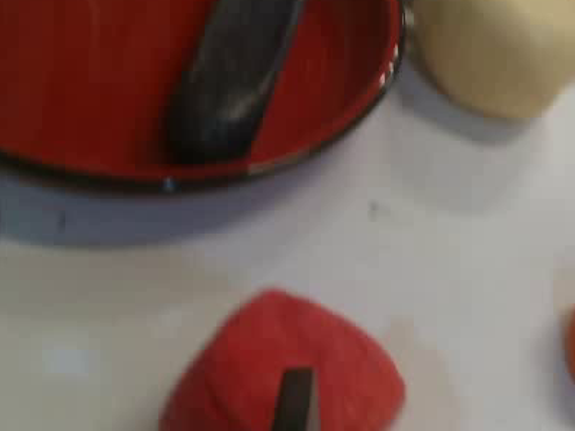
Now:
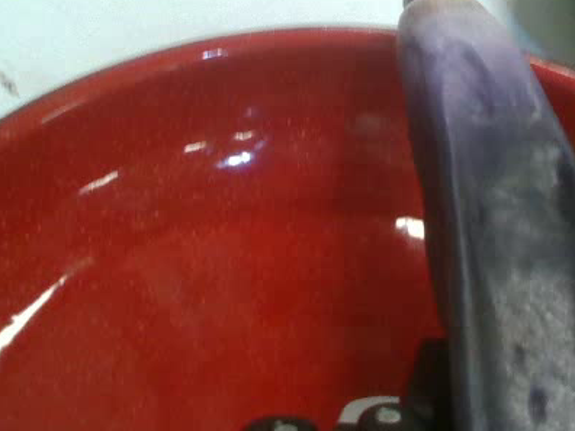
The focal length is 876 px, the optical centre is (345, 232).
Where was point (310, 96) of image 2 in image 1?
out of view
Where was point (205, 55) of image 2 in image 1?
out of view
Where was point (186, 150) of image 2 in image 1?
out of view
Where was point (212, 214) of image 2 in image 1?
out of view
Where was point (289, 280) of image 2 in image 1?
out of view
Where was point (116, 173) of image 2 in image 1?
out of view
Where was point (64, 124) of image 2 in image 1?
out of view
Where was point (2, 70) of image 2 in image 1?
out of view
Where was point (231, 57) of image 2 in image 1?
out of view
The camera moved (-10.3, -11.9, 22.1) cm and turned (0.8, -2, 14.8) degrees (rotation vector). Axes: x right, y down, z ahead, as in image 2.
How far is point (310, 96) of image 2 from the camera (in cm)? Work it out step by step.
Match in image 1: out of view, so can't triangulate
Depth ≈ 25.8 cm
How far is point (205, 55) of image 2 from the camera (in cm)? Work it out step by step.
Match in image 1: out of view, so can't triangulate
Depth ≈ 24.7 cm
